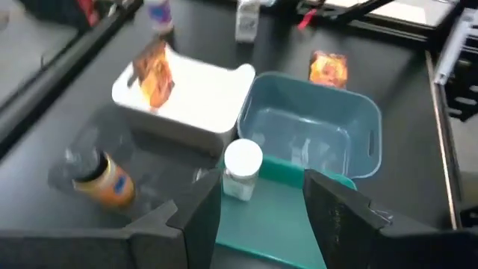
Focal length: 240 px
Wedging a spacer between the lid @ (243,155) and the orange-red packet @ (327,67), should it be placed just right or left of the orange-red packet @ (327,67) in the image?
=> left
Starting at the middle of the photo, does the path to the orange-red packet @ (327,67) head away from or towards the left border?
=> away from
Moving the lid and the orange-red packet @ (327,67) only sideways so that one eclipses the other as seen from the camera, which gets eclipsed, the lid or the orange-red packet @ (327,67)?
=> the orange-red packet
